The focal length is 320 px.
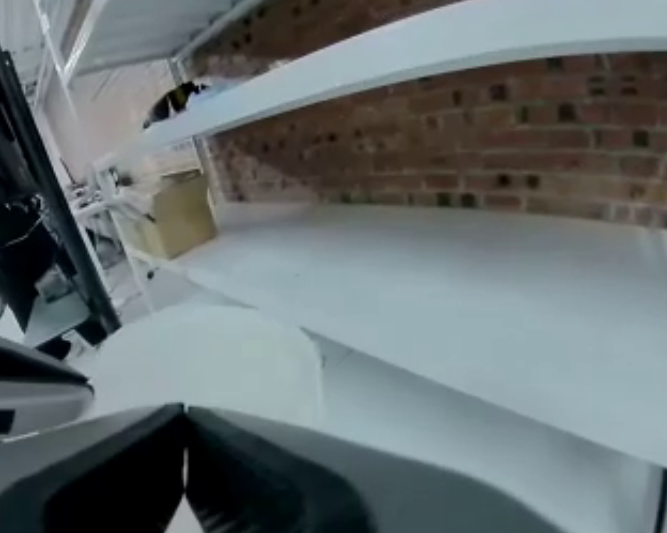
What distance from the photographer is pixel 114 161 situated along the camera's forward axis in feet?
2.973

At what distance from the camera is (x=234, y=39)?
116.1 centimetres

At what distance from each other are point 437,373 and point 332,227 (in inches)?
24.37

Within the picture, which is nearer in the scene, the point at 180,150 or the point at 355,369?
the point at 355,369

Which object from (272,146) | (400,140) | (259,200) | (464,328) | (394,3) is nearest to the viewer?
(464,328)

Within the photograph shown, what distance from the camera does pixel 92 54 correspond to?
79.5cm

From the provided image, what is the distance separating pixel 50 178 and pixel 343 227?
2.937ft

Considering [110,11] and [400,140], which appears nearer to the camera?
[110,11]

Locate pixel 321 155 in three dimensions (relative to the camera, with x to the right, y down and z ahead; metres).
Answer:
(-0.029, -0.427, 1.250)

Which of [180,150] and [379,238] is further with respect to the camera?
[180,150]

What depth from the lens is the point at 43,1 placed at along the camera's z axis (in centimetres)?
72.2

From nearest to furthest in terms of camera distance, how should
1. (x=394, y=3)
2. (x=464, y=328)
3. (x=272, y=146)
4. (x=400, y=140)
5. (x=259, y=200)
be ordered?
1. (x=464, y=328)
2. (x=394, y=3)
3. (x=400, y=140)
4. (x=272, y=146)
5. (x=259, y=200)

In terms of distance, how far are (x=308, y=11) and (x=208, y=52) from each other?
60.1 cm

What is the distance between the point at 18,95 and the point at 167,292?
179.8 centimetres

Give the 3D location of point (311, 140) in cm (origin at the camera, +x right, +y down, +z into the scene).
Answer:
(-6.6, -49.0, 124.5)

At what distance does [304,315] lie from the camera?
659 mm

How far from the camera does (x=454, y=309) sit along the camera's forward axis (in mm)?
591

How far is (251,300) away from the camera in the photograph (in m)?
0.765

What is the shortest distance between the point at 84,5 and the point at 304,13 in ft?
7.361

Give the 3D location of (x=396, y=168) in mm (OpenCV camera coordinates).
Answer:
(220, -321, 1117)

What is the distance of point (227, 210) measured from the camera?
149.1 cm

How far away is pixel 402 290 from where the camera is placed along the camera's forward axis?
2.197ft

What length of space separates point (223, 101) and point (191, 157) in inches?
55.16
